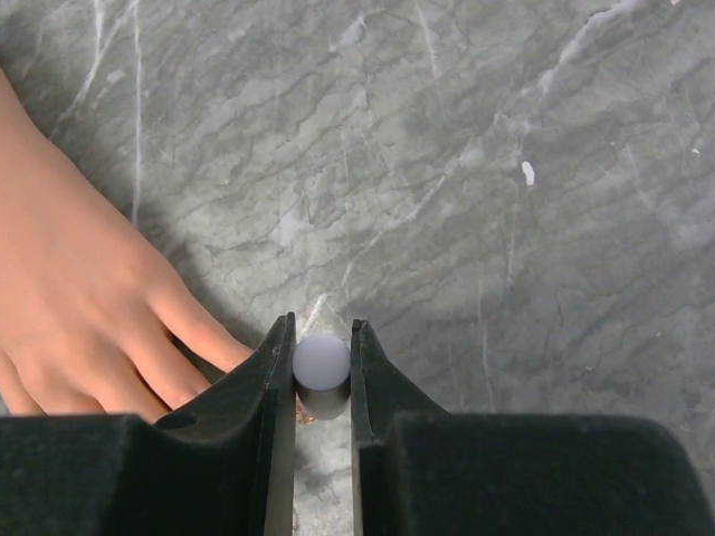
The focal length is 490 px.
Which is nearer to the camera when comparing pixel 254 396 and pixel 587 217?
pixel 254 396

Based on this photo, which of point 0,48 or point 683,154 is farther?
point 0,48

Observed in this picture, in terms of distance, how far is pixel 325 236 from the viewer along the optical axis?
18.1 cm

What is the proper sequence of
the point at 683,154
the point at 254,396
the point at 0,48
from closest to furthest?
the point at 254,396, the point at 683,154, the point at 0,48

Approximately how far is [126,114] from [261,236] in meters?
0.084

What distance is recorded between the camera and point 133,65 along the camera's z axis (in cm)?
20.5

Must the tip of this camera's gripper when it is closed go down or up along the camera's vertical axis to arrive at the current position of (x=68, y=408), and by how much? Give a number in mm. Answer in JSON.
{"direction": "down", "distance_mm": 33}

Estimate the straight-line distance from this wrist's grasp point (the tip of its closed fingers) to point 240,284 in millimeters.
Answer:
54

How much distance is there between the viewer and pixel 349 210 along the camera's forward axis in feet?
0.587

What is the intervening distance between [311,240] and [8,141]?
0.121 m

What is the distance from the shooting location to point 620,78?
0.526 ft

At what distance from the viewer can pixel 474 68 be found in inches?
6.75

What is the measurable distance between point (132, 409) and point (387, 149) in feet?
0.428

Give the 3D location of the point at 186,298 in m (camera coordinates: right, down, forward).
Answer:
(-0.064, 0.011, 0.179)

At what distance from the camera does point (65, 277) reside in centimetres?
16.7

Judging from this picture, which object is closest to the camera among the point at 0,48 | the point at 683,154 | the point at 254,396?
the point at 254,396

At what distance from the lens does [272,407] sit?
8.6 centimetres

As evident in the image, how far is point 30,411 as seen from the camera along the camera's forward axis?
0.608 ft

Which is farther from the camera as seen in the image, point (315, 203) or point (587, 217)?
point (315, 203)

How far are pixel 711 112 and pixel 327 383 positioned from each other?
0.146m

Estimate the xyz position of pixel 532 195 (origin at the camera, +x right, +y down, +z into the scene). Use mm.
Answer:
(59, -24, 165)

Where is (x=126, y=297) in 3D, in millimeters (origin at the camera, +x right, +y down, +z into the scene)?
(-82, 11, 170)

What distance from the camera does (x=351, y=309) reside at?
0.177 meters

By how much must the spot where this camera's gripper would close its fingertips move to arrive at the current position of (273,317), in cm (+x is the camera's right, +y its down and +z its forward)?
(-2.3, 0.1, 3.5)

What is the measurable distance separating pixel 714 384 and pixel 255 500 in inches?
5.76

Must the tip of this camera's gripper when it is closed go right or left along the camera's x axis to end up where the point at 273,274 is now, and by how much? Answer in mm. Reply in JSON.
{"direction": "left", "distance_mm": 23}

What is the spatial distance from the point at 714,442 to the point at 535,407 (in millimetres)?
52
